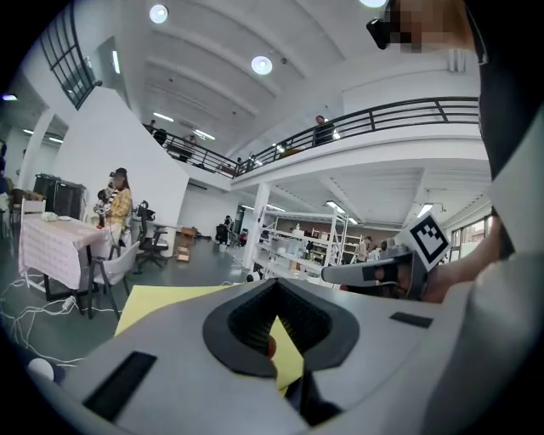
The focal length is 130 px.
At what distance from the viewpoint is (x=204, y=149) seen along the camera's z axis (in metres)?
4.531

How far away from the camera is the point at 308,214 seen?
2.270m

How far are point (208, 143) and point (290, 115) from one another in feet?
19.590

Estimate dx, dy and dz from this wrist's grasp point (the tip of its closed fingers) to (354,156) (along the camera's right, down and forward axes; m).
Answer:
(1.244, -0.955, 1.603)

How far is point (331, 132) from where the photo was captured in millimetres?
2393

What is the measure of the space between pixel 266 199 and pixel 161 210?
9.018 ft

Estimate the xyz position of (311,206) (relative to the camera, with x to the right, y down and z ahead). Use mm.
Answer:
(1751, -350, 5789)

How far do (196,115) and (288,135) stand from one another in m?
5.077

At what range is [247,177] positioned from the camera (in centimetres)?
410.3

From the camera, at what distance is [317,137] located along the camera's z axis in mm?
2624

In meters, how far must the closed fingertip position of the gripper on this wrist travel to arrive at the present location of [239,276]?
2.966

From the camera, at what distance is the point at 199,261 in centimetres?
286.3

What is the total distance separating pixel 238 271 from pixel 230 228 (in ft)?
10.997

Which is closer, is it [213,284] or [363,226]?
[213,284]

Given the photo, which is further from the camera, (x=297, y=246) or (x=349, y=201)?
(x=349, y=201)

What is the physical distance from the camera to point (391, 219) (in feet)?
15.058

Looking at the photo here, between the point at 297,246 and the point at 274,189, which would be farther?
the point at 274,189

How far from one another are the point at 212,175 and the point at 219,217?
7.813 ft

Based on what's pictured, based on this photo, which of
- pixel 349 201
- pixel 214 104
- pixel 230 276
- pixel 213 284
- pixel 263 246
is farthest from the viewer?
pixel 214 104

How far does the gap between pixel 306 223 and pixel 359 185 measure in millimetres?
4691

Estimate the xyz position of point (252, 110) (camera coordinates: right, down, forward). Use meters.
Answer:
(-0.963, -4.811, 4.959)

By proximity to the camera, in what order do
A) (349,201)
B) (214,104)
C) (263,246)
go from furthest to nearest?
(214,104) → (349,201) → (263,246)

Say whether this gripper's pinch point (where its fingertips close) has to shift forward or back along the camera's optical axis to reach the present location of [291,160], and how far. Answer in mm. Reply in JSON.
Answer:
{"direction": "forward", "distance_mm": 2507}

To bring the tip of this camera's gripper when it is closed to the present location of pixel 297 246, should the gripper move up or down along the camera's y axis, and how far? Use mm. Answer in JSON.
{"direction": "down", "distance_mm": 635}

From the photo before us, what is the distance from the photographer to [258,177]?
3.689 metres

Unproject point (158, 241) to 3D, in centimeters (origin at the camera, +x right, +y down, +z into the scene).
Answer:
(-214.3, 51.0, 189.0)

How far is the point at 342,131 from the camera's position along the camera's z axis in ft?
6.964
